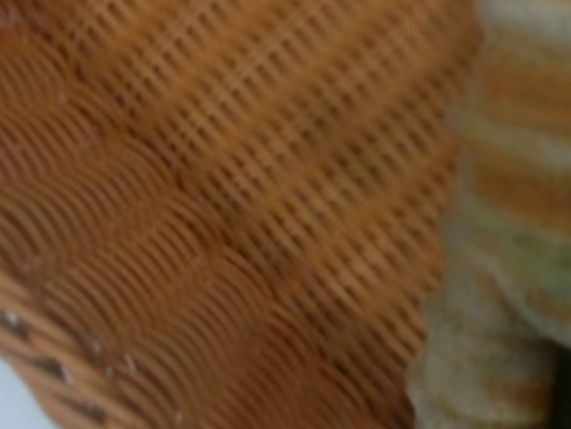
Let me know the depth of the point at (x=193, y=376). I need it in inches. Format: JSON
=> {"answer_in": 8.0}
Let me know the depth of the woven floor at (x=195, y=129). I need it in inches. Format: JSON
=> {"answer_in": 9.7}
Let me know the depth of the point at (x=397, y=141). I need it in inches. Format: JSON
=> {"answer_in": 9.6}
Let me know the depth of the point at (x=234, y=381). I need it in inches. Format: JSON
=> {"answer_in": 8.3}
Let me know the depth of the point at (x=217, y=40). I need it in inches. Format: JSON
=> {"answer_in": 9.7}
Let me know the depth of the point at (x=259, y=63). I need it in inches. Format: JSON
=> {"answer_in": 9.7}
